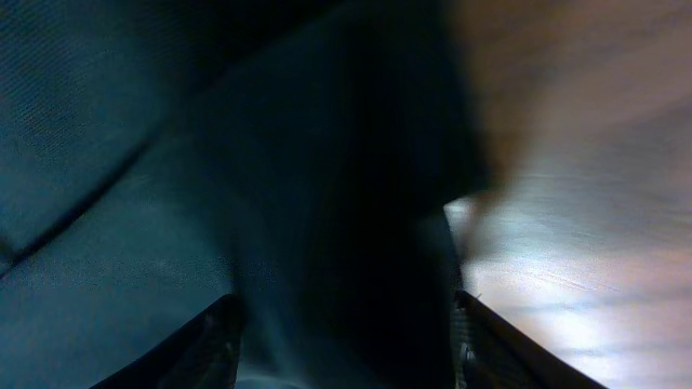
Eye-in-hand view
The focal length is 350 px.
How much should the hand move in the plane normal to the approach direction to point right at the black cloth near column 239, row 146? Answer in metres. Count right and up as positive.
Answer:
-0.029, 0.042
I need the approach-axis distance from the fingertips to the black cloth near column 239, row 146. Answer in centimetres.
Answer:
2.4
